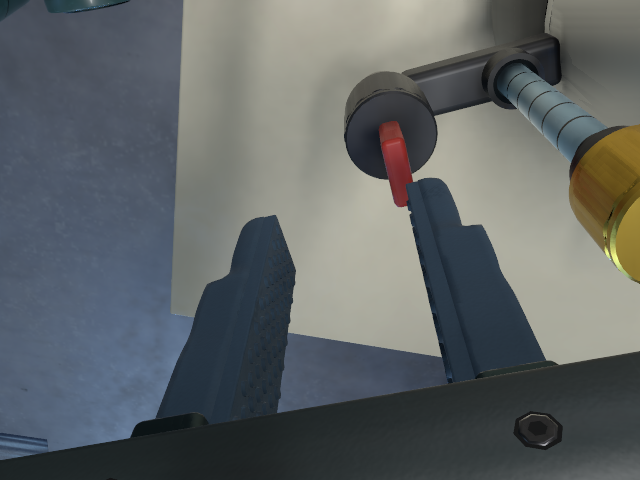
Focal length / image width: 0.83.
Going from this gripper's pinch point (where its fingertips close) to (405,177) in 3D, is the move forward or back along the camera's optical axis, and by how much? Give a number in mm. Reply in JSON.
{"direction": "forward", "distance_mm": 30}

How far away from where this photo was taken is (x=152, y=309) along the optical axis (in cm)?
143.7

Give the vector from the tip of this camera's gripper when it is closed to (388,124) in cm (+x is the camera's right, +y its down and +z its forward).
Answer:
(1.8, -4.1, 5.2)

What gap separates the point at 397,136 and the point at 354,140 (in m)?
0.04

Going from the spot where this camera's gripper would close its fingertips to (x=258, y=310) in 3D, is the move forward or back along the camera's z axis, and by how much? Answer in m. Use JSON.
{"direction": "back", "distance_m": 0.037}

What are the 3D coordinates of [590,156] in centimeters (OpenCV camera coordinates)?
(6.7, -2.1, 13.3)

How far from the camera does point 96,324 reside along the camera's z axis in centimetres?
147.0

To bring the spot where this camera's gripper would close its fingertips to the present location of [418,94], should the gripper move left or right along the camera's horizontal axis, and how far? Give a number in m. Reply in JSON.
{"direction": "right", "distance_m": 0.031}

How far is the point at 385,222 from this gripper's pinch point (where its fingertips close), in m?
0.25

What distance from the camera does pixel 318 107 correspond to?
360 millimetres

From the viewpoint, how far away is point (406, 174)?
0.597 ft

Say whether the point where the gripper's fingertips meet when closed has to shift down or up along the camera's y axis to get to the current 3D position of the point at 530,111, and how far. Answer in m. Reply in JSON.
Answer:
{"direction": "up", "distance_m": 0.043}

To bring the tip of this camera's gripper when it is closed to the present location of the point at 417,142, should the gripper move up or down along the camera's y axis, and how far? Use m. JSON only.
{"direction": "up", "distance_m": 0.036}

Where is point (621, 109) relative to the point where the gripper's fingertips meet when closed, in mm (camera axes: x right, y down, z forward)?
(98, -43, 37)

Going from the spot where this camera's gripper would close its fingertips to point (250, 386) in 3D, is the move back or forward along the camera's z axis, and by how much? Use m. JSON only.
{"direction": "back", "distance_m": 0.052}

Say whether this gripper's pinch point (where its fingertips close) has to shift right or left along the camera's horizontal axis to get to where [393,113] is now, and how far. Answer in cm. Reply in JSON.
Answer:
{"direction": "right", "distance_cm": 2.1}

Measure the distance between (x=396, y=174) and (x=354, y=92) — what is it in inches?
2.58

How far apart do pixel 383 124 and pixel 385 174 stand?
0.077 ft

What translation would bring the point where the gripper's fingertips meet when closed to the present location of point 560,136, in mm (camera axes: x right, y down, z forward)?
(67, -29, 14)

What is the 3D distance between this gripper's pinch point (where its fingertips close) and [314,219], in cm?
25.0
